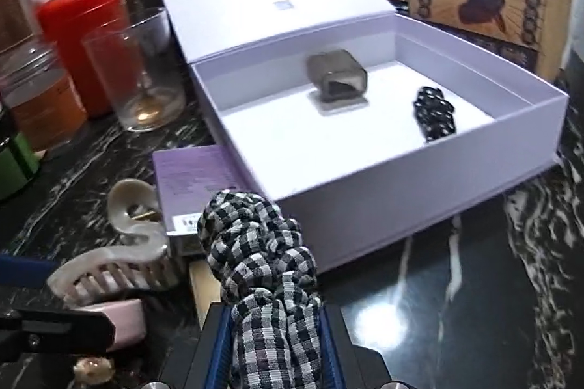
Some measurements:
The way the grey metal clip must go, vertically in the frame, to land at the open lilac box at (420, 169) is down.
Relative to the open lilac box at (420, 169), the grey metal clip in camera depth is farther.
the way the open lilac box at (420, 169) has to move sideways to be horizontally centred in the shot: left.
